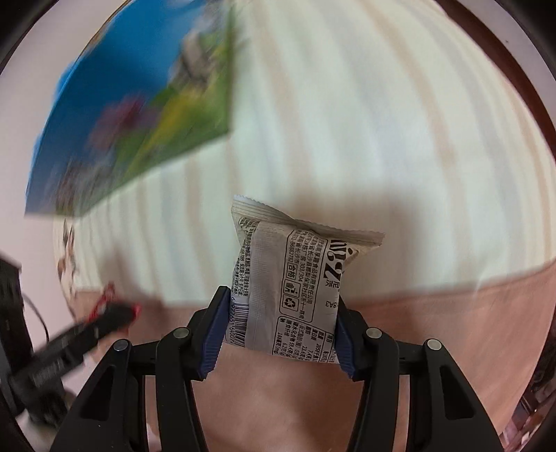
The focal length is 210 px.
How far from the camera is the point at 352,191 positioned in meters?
0.11

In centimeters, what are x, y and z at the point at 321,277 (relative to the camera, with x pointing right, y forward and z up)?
(1.8, 8.8, -1.7)

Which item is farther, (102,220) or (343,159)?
(102,220)

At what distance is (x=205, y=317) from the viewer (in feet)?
0.28

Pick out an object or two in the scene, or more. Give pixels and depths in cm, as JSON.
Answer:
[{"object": "grey packet", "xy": [292, 289], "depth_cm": 9.1}]

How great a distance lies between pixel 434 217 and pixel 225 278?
5.07 inches

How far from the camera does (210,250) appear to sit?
0.423 feet

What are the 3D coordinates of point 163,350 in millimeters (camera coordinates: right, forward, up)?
(-42, 62, -41)

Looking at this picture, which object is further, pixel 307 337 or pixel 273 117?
pixel 273 117

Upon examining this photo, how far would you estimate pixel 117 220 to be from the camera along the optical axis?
0.16 meters

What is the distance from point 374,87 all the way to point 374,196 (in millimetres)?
71

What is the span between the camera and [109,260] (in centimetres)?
17.9

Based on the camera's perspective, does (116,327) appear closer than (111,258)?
Yes

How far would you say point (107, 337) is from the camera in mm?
122

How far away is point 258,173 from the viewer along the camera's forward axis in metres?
0.12

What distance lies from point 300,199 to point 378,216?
0.146 feet

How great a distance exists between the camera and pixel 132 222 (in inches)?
6.09

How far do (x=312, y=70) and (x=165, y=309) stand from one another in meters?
0.21
